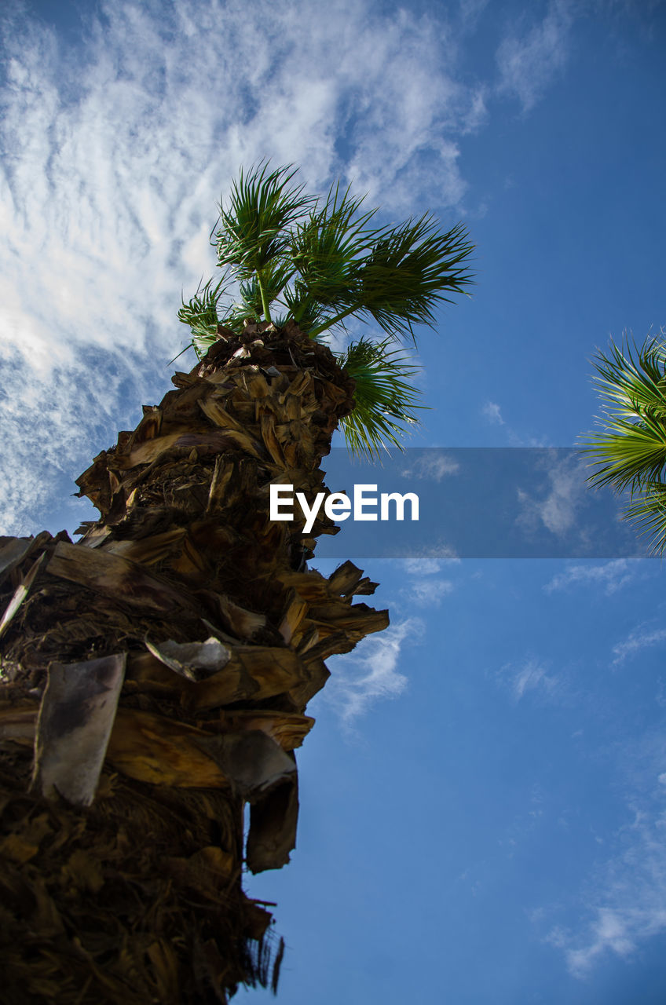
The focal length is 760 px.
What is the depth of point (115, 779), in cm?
71.3
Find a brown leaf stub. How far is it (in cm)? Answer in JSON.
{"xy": [76, 728], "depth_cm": 70.2}
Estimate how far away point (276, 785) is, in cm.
77.4
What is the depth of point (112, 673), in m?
0.754
